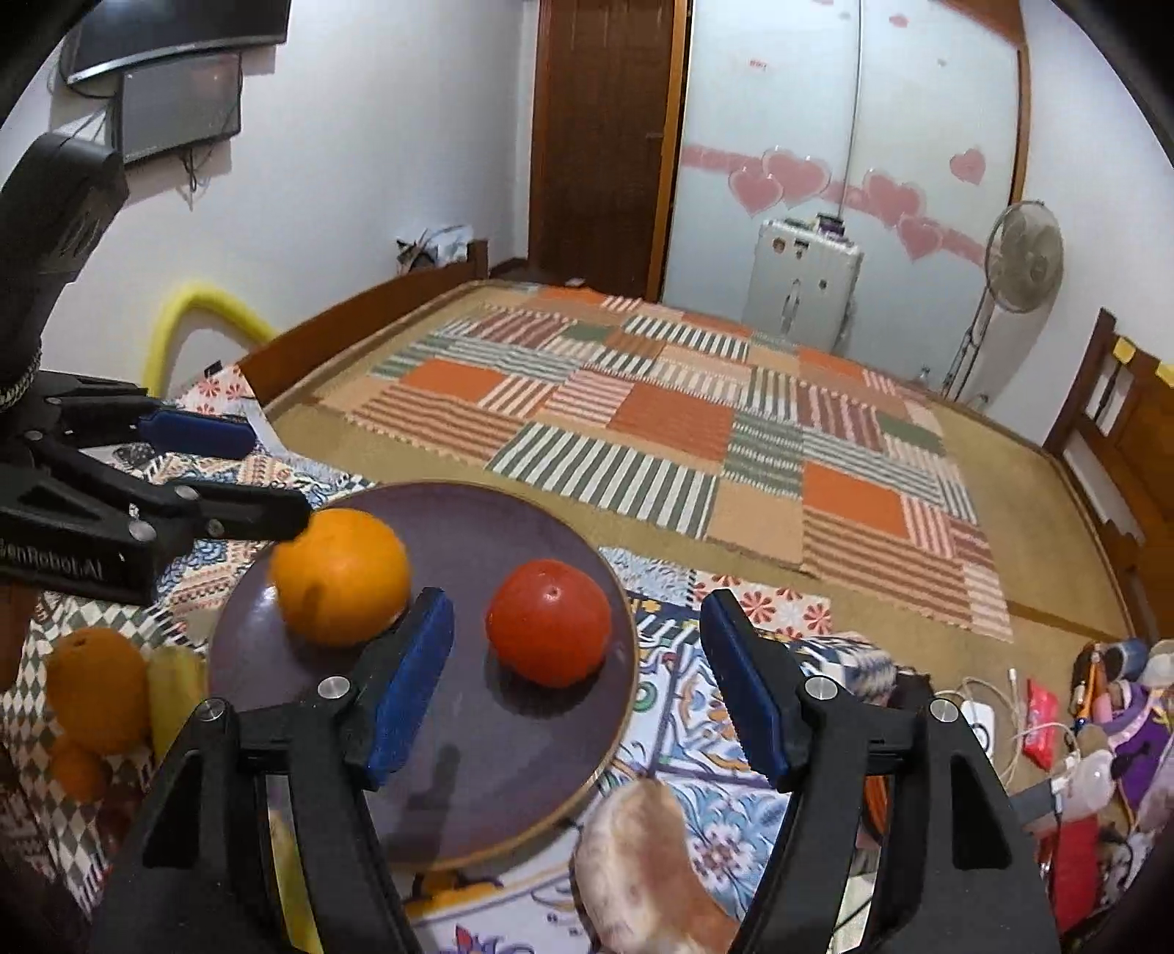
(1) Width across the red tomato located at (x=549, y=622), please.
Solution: Just about 4.7 cm.
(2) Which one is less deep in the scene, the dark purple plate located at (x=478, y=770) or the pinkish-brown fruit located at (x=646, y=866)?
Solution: That would be the pinkish-brown fruit.
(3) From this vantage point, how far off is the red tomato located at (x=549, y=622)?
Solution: 15.4 cm, roughly.
